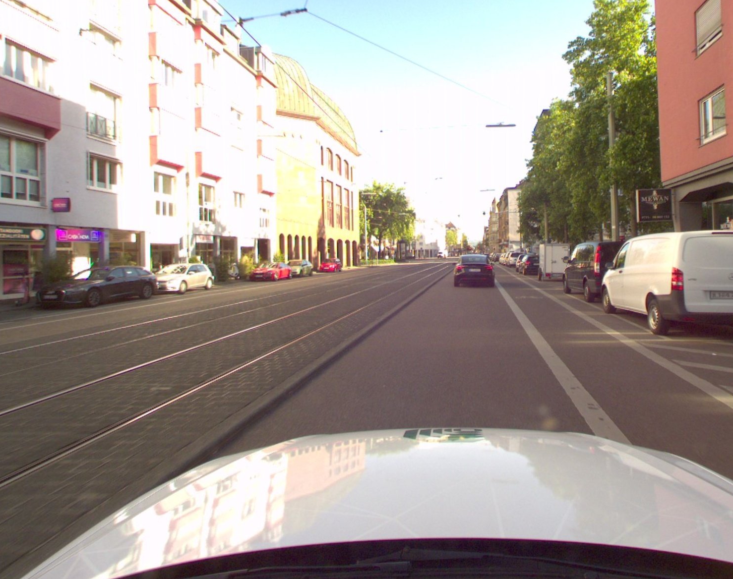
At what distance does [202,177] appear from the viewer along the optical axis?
31.4m

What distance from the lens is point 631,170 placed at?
22644mm

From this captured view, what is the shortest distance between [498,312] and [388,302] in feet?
12.4

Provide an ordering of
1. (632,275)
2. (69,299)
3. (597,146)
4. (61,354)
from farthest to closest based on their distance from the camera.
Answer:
(597,146)
(69,299)
(632,275)
(61,354)

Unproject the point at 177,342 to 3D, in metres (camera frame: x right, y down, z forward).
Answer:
(-3.18, 0.87, 9.06)

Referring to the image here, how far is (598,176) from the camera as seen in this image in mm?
25775

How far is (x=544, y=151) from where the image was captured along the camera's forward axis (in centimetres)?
3853

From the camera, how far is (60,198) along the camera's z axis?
2155 cm

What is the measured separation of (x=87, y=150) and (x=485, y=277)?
18.3 meters

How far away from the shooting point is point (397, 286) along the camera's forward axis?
22.5 m

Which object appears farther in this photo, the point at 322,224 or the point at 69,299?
the point at 322,224

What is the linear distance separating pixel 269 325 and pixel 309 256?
4066 cm

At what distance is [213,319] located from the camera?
1242 centimetres

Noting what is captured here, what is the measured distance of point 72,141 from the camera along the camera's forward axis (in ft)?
72.0

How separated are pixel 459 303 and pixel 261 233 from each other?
90.9ft

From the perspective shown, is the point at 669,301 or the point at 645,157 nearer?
the point at 669,301

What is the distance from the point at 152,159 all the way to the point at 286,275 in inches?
537

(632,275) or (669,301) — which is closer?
(669,301)

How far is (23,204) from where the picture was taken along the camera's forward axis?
2022cm

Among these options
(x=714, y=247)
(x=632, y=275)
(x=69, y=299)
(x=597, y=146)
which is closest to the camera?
(x=714, y=247)

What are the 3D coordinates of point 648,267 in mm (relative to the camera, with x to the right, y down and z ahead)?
(5401, -397, 8495)

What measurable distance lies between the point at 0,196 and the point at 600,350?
2119cm

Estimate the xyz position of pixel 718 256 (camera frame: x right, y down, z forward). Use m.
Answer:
(5.89, -0.52, 7.24)
